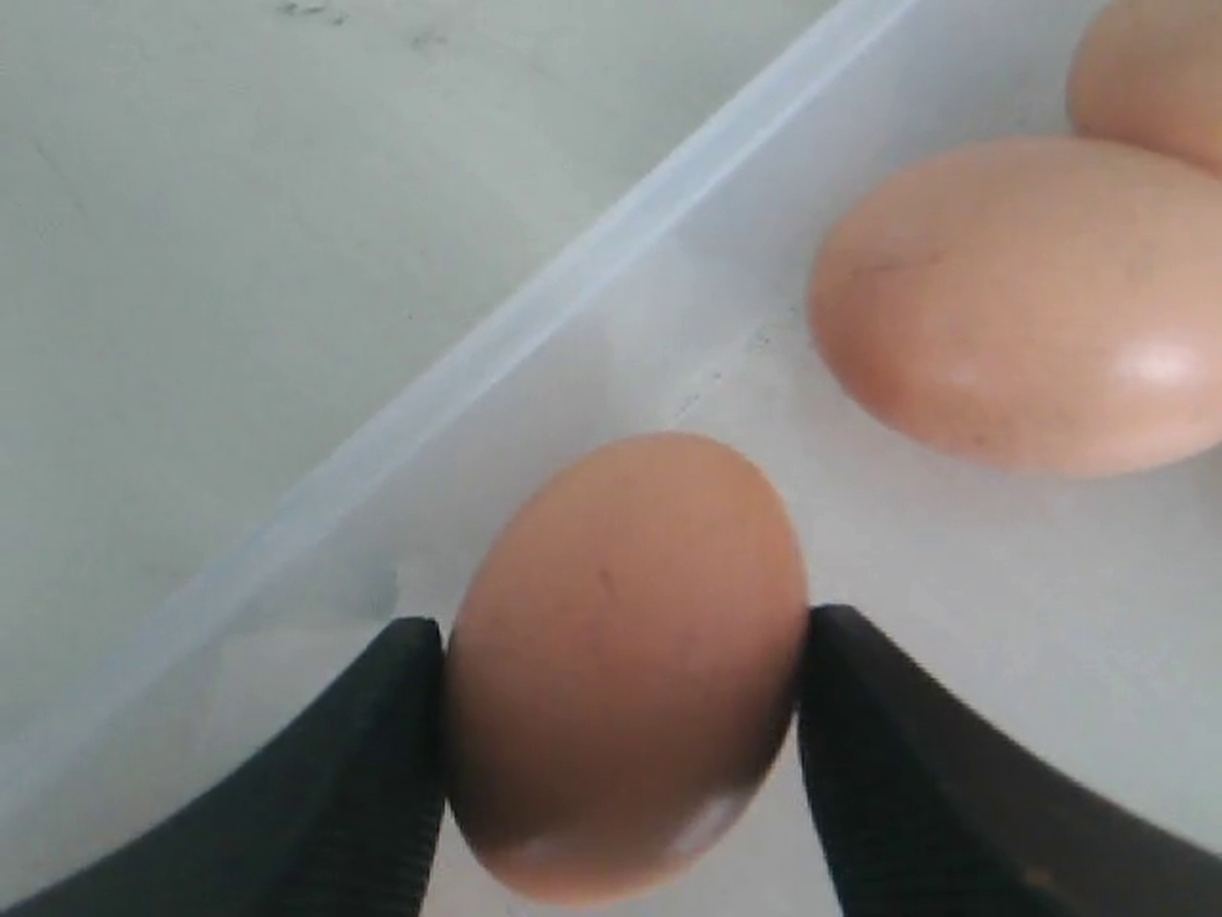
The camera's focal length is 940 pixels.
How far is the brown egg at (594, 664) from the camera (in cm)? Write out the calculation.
Actual size ≈ 3.9 cm
Opposite edges: (451, 639), (791, 699)
Size in pixels = √((791 - 451)² + (699 - 639)²) = 345 px
Depth = focal length · actual size / size in pixels = 940 · 3.9 / 345 = 10.6 cm
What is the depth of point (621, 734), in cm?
9.7
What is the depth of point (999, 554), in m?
0.14
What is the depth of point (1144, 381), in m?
0.11
